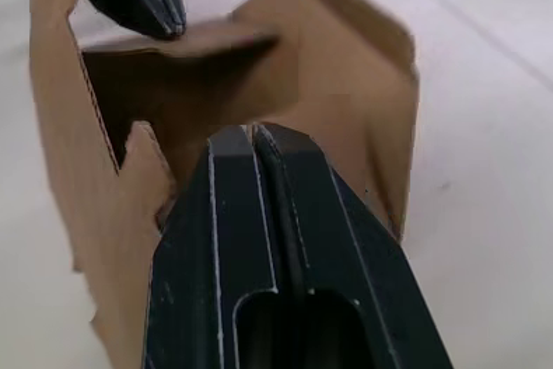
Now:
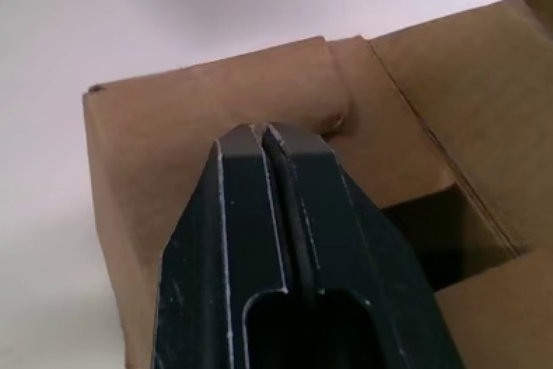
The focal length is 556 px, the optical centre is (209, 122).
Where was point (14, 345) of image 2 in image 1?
out of view
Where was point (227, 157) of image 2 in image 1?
on the gripper
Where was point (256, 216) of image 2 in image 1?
on the gripper
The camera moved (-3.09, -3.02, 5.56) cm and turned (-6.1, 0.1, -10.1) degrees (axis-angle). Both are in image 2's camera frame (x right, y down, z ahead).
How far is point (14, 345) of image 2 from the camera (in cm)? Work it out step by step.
Same point in image 1: out of view, so can't triangulate
Depth ≈ 13.3 cm
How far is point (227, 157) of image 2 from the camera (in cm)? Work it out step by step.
Same point in image 1: it moves with the camera, so can't triangulate
Depth ≈ 8.1 cm
